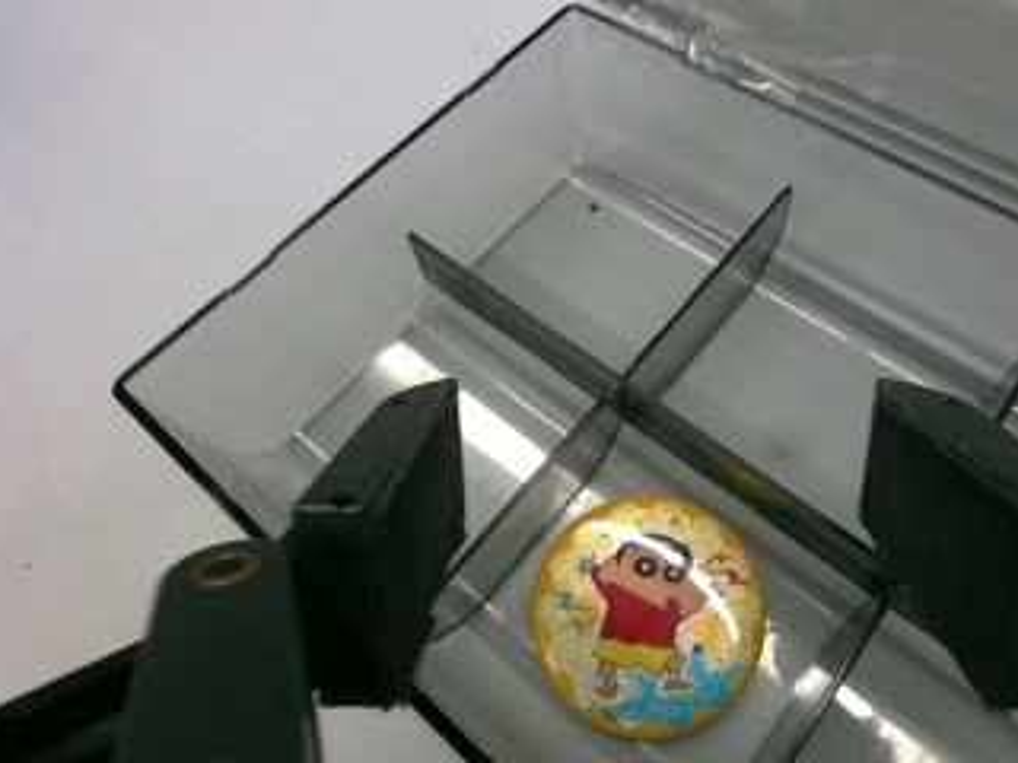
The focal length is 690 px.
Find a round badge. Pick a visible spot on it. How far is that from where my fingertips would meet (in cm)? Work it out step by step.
Where the fingertips would meet: at (657, 421), depth ≈ 11.2 cm
Round badge: at (647, 596), depth ≈ 12.8 cm
Forward = object depth − fingertip depth = 12.8 − 11.2 = 1.6 cm
Right of the fingertips ≈ -0.1 cm
Down from the fingertips ≈ 3.3 cm
Distance = √(forward² + right² + down²) = √(1.6² + (-0.1)² + 3.3²) = 3.7 cm
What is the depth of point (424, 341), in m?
0.165
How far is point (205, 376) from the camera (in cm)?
12.7
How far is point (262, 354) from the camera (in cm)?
13.6
